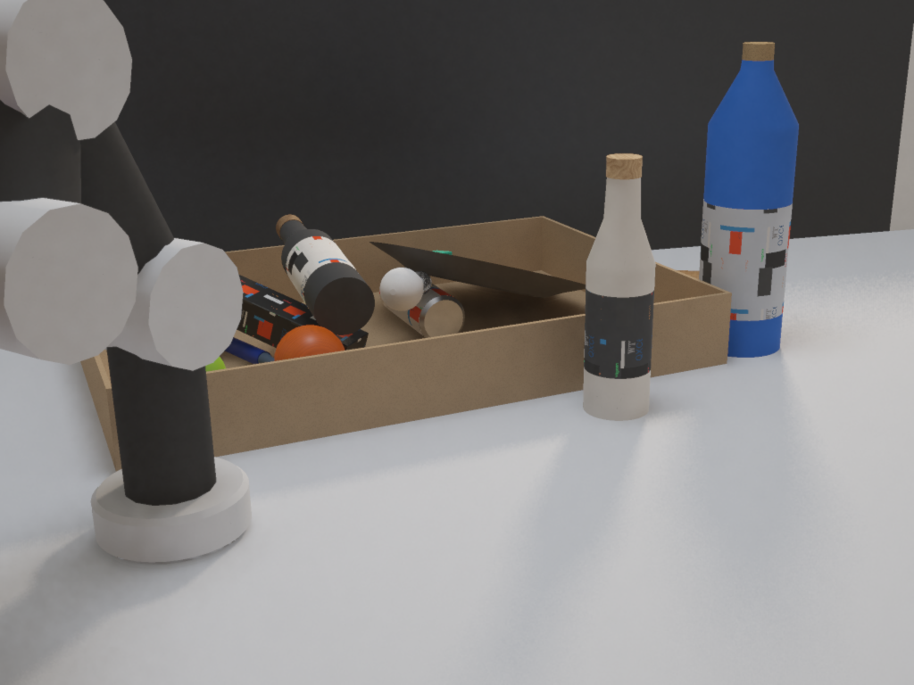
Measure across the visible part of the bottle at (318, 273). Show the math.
Physical size ≈ 5.7 cm
Opposite edges: (296, 289), (344, 257)
Size in pixels = √((344 − 296)² + (289 − 257)²) = 58 px
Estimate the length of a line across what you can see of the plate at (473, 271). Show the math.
Physical size ≈ 20.3 cm
Opposite edges: (390, 255), (571, 291)
Size in pixels = √((571 − 390)² + (291 − 255)²) = 185 px
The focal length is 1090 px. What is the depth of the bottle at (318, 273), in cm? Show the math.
Distance = focal length × physical size / size in pixels = 1090 × 5.7 / 58 = 107.1 cm
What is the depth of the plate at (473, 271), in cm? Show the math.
Distance = focal length × physical size / size in pixels = 1090 × 20.3 / 185 = 119.6 cm
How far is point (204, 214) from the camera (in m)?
1.574
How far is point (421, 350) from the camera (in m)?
0.962
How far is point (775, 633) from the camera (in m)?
0.660
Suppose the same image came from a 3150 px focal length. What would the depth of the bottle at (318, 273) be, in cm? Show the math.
Distance = focal length × physical size / size in pixels = 3150 × 5.7 / 58 = 309.6 cm
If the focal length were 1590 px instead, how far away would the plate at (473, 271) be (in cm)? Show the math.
Distance = focal length × physical size / size in pixels = 1590 × 20.3 / 185 = 174.5 cm
